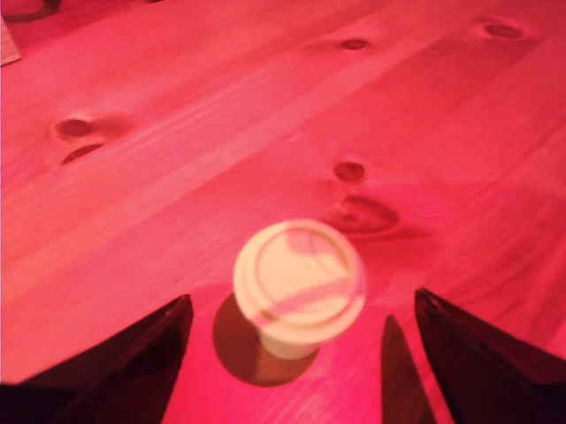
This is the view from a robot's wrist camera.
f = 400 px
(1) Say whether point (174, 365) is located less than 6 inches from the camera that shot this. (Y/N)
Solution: Y
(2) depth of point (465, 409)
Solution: around 3.8 inches
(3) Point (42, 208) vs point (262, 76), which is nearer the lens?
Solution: point (42, 208)
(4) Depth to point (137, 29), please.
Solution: around 9.7 inches
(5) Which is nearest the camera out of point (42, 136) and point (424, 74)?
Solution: point (42, 136)
